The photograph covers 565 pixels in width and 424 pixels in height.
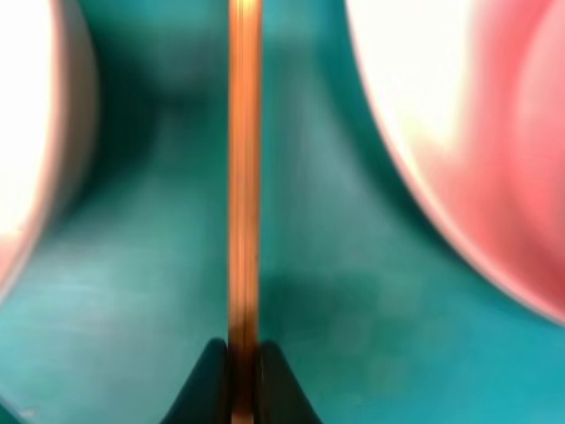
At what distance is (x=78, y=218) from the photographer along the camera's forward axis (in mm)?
112

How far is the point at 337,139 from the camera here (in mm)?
114

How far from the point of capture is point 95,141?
0.357 ft

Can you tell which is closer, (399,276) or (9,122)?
(9,122)

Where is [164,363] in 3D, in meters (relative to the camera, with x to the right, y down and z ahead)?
(-0.036, 0.046, 0.121)

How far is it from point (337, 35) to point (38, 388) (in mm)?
137

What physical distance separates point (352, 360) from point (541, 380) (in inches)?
2.29

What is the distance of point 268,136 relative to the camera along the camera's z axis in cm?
11.3

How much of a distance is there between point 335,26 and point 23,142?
0.09 metres

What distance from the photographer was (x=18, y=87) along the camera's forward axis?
9.7 cm

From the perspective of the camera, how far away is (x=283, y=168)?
0.375 ft

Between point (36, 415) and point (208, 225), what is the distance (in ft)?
0.28

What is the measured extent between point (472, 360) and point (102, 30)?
0.470 ft

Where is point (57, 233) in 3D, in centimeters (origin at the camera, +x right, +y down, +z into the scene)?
(-6.6, 0.6, 11.2)

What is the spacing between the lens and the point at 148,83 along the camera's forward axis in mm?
107

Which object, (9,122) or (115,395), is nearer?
(9,122)

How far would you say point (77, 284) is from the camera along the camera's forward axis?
0.376ft

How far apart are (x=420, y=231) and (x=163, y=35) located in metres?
0.09

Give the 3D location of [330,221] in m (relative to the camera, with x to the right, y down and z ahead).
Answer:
(0.013, 0.003, 0.118)

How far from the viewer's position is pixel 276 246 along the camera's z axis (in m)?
0.12
